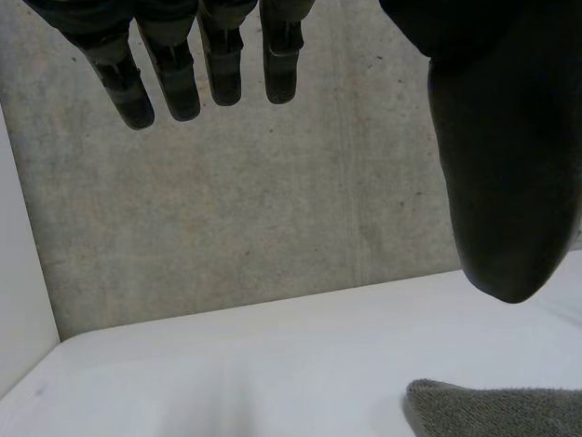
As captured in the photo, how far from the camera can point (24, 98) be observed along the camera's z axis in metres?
0.61

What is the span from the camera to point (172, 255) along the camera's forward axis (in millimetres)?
676

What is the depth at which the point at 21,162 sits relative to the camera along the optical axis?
2.041ft

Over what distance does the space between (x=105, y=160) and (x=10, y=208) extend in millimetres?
161

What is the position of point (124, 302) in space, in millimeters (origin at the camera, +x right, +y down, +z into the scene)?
(-310, 156, 678)

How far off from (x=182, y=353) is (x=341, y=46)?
590 millimetres

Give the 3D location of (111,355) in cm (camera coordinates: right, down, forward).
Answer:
(-29.0, 22.2, 58.6)

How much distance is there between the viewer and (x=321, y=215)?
0.70 m

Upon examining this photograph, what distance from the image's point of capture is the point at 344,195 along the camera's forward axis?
698 millimetres

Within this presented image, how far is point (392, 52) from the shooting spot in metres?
0.67

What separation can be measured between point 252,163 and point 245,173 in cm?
2.3

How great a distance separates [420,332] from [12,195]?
0.69m

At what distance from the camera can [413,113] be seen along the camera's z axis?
689mm

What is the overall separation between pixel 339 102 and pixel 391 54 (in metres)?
0.13

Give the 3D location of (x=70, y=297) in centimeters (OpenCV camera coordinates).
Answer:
(-40.4, 14.5, 66.5)

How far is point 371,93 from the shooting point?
675 mm

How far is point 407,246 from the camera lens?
72.8 centimetres

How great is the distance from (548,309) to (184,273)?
24.87 inches
